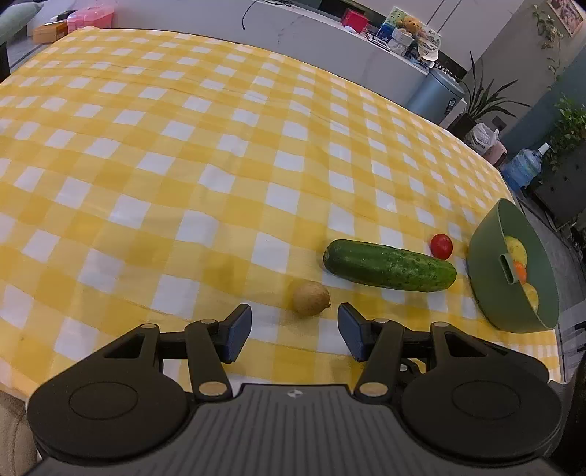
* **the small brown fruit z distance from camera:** 19.9 centimeters
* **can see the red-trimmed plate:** 0
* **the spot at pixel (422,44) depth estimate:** 130.0 centimeters
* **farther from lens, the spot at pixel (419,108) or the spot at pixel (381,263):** the spot at pixel (419,108)
